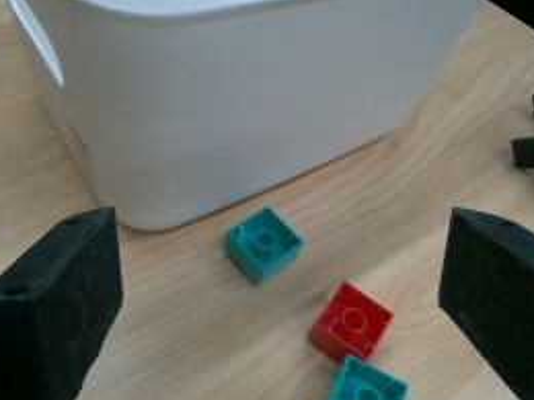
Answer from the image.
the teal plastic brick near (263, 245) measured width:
0.04m
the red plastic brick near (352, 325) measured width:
0.03m
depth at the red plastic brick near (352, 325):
0.24m
